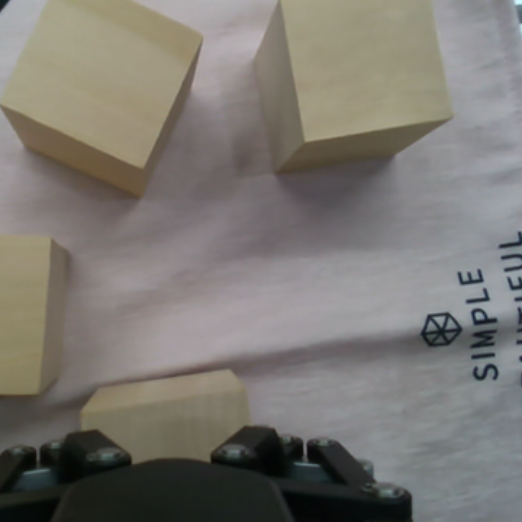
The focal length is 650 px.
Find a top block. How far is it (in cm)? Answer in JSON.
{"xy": [354, 92], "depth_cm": 25.7}
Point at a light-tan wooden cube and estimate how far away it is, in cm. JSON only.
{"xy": [167, 418], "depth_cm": 24.3}
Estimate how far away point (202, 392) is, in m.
0.248
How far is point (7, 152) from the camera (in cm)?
30.3
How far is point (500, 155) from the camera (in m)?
0.315
